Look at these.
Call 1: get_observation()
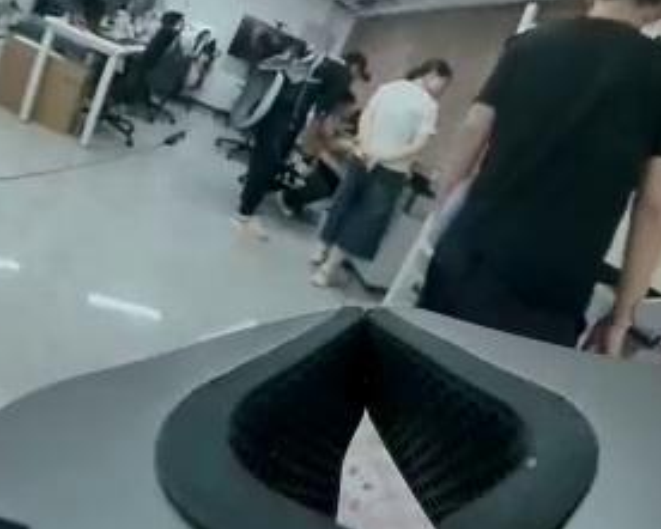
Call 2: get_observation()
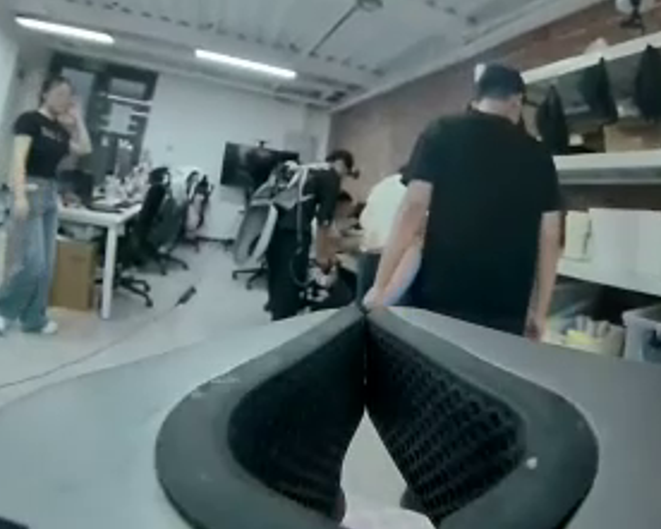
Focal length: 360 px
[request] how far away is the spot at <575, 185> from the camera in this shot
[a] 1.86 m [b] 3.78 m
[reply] a
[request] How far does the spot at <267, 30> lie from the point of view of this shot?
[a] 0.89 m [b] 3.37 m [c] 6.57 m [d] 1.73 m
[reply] b
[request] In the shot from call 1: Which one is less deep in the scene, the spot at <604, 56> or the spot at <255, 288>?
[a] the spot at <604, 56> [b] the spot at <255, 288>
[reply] a
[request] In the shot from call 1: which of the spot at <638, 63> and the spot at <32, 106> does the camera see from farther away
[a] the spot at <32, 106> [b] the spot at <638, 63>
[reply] a
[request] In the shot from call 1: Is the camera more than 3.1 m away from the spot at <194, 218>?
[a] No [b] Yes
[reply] a
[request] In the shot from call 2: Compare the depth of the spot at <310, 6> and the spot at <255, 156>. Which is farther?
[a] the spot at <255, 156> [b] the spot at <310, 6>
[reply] a
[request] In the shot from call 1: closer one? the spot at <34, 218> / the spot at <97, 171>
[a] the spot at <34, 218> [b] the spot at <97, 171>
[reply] a
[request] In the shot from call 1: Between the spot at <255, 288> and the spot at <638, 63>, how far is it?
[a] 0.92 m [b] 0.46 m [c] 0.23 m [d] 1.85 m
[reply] d
